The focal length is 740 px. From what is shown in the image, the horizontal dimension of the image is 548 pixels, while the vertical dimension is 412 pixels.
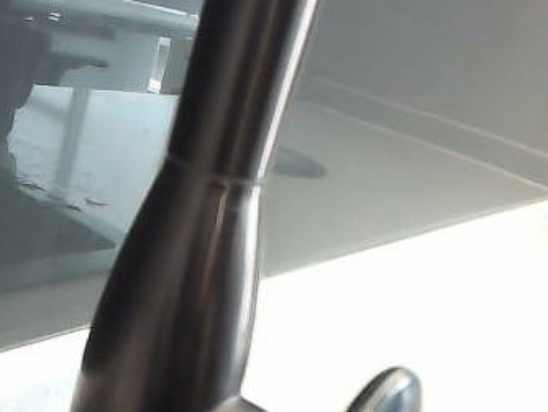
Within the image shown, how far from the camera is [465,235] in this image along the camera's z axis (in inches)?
24.48

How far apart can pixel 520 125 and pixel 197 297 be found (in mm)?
563

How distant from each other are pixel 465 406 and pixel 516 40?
10.98 inches

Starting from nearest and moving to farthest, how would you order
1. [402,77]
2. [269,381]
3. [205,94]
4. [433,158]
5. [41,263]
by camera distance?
[205,94] → [41,263] → [269,381] → [402,77] → [433,158]

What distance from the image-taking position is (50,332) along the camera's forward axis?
0.852 feet

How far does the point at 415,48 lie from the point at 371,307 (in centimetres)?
16.8

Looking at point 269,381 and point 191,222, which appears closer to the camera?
point 191,222

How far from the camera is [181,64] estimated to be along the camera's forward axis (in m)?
0.264

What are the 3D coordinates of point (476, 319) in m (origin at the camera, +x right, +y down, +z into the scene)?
(0.157, 0.089, 0.601)

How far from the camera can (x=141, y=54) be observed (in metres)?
0.248

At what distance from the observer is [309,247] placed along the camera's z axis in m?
0.432

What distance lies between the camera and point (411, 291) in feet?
1.830

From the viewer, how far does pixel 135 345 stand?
0.166 m

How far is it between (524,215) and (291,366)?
421 millimetres

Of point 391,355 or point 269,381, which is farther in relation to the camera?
point 391,355

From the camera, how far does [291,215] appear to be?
1.315 ft

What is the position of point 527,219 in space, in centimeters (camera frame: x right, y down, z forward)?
(24.6, 1.4, 76.6)

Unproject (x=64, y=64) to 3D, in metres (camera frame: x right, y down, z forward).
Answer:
(-0.063, -0.043, 0.223)

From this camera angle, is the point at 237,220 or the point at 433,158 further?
the point at 433,158

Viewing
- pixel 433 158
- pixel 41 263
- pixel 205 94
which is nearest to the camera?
pixel 205 94

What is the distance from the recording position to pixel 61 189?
0.239m

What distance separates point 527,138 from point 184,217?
597mm

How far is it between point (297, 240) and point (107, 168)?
0.183 m
